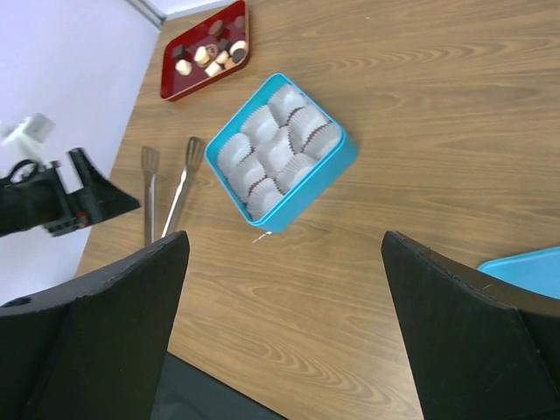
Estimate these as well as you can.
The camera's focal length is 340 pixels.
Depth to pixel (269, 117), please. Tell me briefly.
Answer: 55.8 centimetres from the camera.
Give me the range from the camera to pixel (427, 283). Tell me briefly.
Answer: Maybe 10.3 centimetres.
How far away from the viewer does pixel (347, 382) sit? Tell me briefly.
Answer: It's 41.9 centimetres away.
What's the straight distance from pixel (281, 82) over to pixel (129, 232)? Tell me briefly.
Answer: They're about 43.3 centimetres apart.
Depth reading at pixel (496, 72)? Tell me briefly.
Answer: That's 42.0 centimetres.
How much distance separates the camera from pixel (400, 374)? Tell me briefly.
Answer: That's 39.2 centimetres.
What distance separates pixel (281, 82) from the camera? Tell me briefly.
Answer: 55.1 centimetres, roughly.
